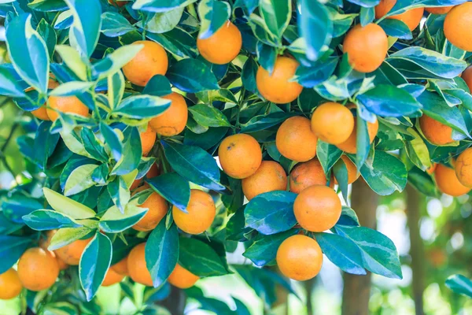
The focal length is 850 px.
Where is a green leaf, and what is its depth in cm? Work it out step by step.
Position in the image: (425, 64)
Endpoints: (387, 58), (464, 68)
Span in pixels = √((464 − 387)² + (68 − 58)²) = 78 px
Actual span ≈ 8.0 cm
Depth = focal length × actual span / span in pixels = 850 × 8.0 / 78 = 87.2 cm
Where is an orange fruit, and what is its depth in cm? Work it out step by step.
Position in the image: (366, 47)
Endpoints: (361, 72), (370, 23)
Span in pixels = √((370 − 361)² + (72 − 23)²) = 50 px
Actual span ≈ 4.8 cm
Depth = focal length × actual span / span in pixels = 850 × 4.8 / 50 = 81.6 cm
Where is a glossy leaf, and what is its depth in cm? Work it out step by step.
Position in the image: (162, 252)
Endpoints: (157, 287), (164, 220)
Span in pixels = √((164 − 157)² + (287 − 220)²) = 67 px
Actual span ≈ 7.4 cm
Depth = focal length × actual span / span in pixels = 850 × 7.4 / 67 = 93.9 cm
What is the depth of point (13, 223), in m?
1.151
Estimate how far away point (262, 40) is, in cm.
82.1
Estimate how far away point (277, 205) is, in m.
0.901
